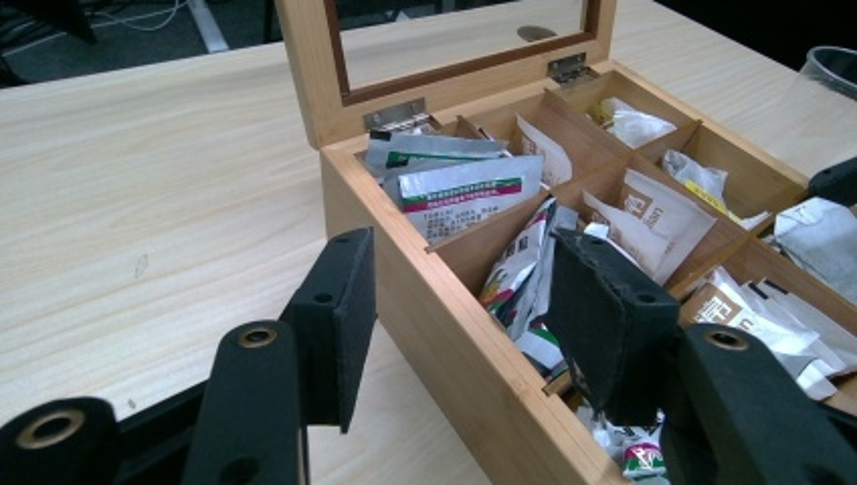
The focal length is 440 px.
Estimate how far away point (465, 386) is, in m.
0.18
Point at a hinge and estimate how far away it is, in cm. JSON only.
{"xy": [568, 69], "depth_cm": 29.2}
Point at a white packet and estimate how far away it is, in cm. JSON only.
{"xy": [655, 205], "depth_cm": 22.8}
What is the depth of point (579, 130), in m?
0.26
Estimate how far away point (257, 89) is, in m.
0.37
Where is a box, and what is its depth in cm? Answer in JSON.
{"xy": [530, 443], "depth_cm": 15.0}
